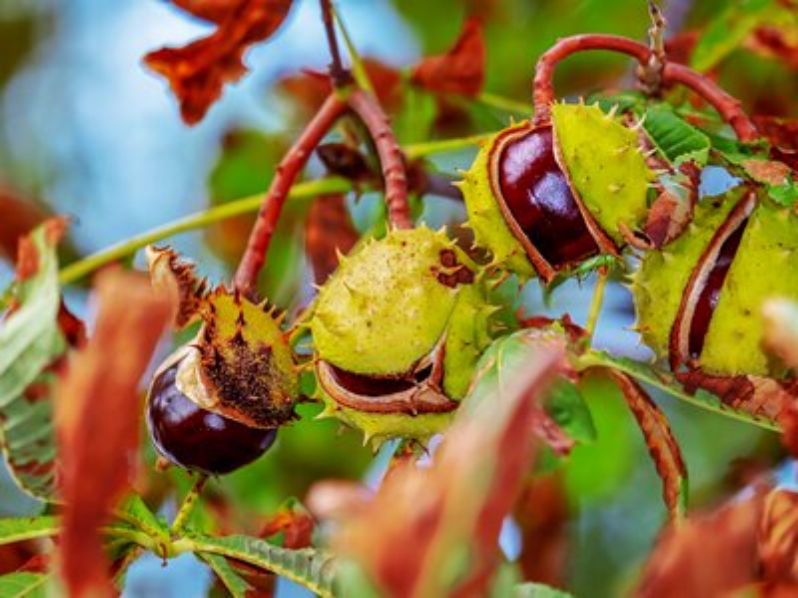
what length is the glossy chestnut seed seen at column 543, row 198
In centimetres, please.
3.4 cm
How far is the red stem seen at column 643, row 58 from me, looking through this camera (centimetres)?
63.3 cm
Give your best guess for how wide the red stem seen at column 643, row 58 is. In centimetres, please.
0.5 cm
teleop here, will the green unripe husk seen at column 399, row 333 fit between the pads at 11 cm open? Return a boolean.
true
